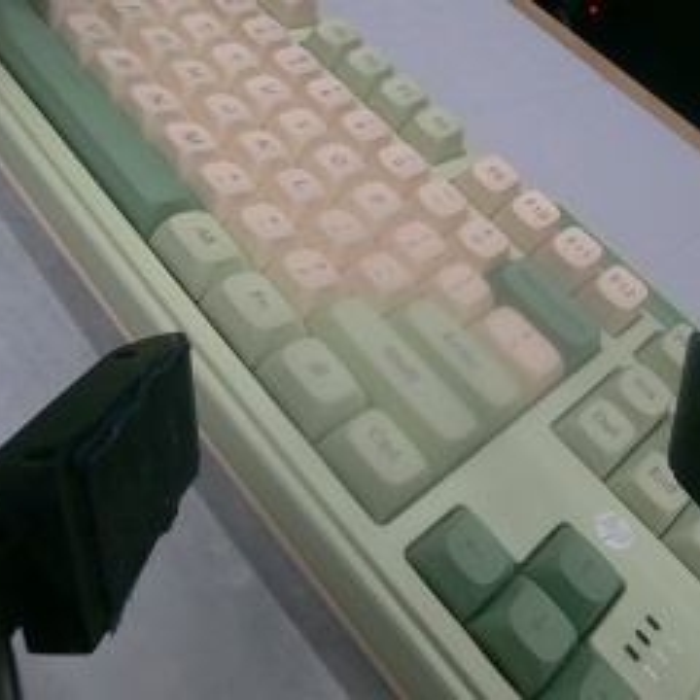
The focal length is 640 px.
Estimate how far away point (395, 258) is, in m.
0.18
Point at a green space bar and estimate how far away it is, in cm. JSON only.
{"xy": [150, 196], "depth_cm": 16.3}
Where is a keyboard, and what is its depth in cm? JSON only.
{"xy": [438, 345], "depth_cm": 16.4}
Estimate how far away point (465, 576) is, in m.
0.13
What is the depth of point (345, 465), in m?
0.14
